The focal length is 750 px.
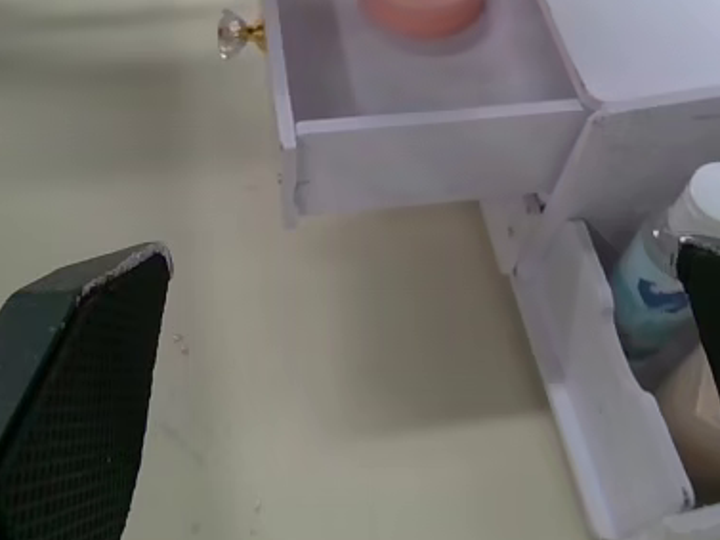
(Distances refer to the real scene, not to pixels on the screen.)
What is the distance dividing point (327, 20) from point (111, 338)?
0.829 feet

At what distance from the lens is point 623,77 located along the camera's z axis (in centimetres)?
23.8

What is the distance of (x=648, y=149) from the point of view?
247mm

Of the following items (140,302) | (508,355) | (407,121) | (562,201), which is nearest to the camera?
(140,302)

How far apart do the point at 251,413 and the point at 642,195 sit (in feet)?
0.558

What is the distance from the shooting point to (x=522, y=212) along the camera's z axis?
292 mm

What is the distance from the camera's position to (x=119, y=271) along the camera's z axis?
87 millimetres

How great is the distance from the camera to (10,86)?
373mm

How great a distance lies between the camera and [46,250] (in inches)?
13.03

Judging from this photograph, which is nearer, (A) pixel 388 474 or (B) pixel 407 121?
(B) pixel 407 121

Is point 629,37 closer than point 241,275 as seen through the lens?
Yes

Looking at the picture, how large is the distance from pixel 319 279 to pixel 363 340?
0.034 m

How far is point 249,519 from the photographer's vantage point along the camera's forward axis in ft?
0.930

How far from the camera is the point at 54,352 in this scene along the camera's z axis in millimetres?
69

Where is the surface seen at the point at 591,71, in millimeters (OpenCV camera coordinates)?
(75, -65, 238)

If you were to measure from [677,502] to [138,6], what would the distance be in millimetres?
353

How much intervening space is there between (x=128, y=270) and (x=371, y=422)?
224 mm

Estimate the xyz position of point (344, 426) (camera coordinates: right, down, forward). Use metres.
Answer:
(-0.006, 0.061, 0.302)

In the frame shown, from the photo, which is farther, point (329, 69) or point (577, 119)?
point (329, 69)

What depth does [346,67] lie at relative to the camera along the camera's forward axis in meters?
0.295

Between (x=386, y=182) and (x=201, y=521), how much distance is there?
141 millimetres

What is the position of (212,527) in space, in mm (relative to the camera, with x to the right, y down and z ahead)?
(-53, 93, 281)

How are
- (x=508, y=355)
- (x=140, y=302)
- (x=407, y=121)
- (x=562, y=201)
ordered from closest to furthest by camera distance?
(x=140, y=302)
(x=407, y=121)
(x=562, y=201)
(x=508, y=355)
